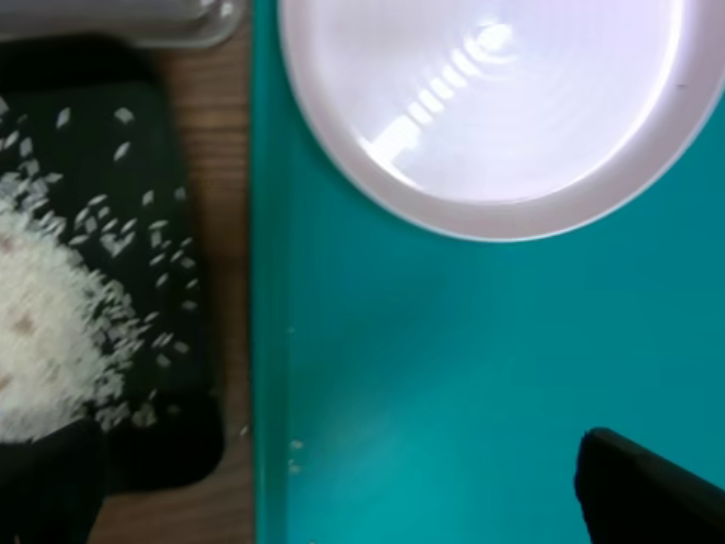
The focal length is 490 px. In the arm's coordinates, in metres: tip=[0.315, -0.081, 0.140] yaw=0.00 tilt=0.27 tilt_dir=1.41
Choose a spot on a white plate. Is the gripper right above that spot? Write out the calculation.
White plate: at (502, 112)
Going straight down, the gripper lands at: (329, 285)
Error right in the picture ≈ 0.077 m
Error up in the picture ≈ 0.080 m
Picture right, in the arm's axes = (cos(yaw), sin(yaw)) = (cos(0.00), sin(0.00)) = (1.000, 0.000)
Picture up, in the arm's axes = (-sin(yaw), cos(yaw)) = (0.000, 1.000)
Move = error right · picture right + error up · picture up = 0.077 · (1.000, 0.000) + 0.080 · (0.000, 1.000) = (0.077, 0.080) m
New position = tip + move = (0.315, -0.081) + (0.077, 0.080) = (0.392, -0.001) m
Distance to move = √(0.077² + 0.080²) = 0.111 m
Lined up (within 0.02 m)? 0.111 ≥ 0.02, so no
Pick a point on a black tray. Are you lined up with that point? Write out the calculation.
Black tray: at (82, 74)
Going straight down, the gripper lands at: (329, 285)
Error right in the picture ≈ -0.103 m
Error up in the picture ≈ 0.092 m
Picture right, in the arm's axes = (cos(yaw), sin(yaw)) = (cos(0.00), sin(0.00)) = (1.000, 0.000)
Picture up, in the arm's axes = (-sin(yaw), cos(yaw)) = (0.000, 1.000)
Move = error right · picture right + error up · picture up = -0.103 · (1.000, 0.000) + 0.092 · (0.000, 1.000) = (-0.103, 0.092) m
New position = tip + move = (0.315, -0.081) + (-0.103, 0.092) = (0.212, 0.011) m
Distance to move = √((-0.103)² + 0.092²) = 0.138 m
Lined up (within 0.02 m)? 0.138 ≥ 0.02, so no
